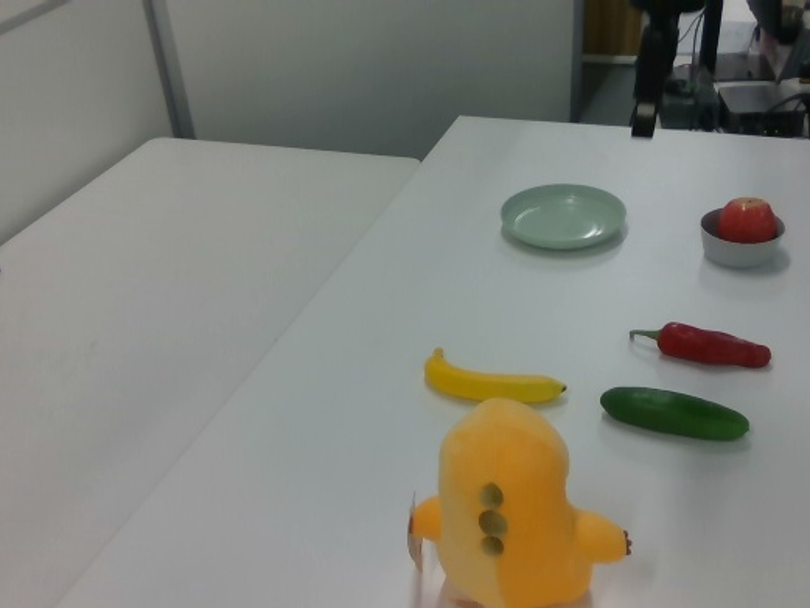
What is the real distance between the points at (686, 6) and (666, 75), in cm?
6.3
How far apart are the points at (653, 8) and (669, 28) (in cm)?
2.4
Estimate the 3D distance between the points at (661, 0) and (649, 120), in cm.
11.0
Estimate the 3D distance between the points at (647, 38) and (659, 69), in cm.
3.1
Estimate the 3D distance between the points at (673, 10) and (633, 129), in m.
0.116
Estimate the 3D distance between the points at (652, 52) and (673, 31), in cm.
7.8
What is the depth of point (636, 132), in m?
0.949
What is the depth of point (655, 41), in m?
0.881
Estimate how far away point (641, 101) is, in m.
0.924
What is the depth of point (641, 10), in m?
0.905
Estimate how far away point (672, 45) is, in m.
0.920
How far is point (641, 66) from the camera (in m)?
0.893
